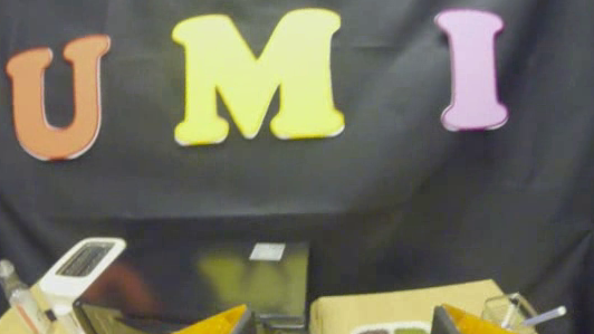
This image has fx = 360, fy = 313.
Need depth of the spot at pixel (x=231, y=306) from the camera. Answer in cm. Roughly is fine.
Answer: 41
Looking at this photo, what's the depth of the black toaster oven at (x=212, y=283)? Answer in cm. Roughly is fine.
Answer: 47
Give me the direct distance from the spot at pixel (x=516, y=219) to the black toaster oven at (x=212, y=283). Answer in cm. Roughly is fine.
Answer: 70
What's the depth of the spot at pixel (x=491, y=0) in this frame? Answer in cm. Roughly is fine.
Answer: 62
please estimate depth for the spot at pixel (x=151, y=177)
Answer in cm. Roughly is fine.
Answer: 74
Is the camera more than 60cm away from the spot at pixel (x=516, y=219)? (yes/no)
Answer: Yes
